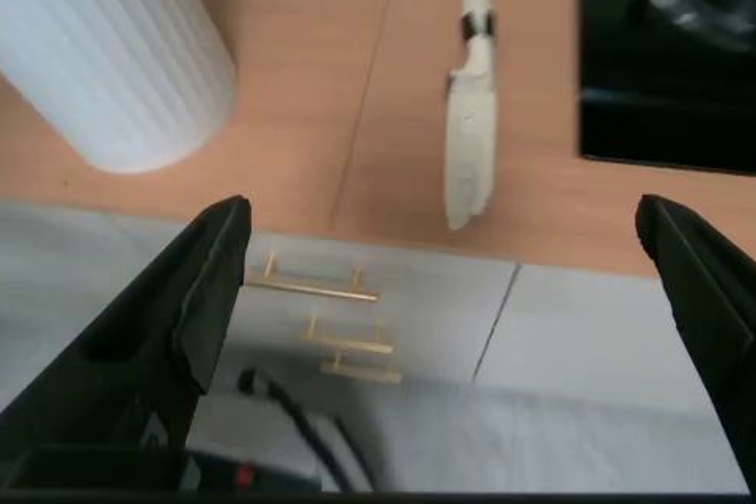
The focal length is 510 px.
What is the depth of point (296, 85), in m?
0.469
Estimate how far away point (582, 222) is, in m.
0.394
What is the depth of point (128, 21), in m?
0.340
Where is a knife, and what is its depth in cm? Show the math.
Pixel: (470, 112)
Edge pixels: (446, 104), (498, 106)
Apparent size = sqrt((498 - 446)**2 + (106 - 104)**2) = 52 px
Actual size ~ 4.4 cm
Depth = focal length * actual size / apparent size = 510 * 4.4 / 52 = 43.2 cm
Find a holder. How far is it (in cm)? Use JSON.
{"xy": [82, 47], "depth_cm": 32.5}
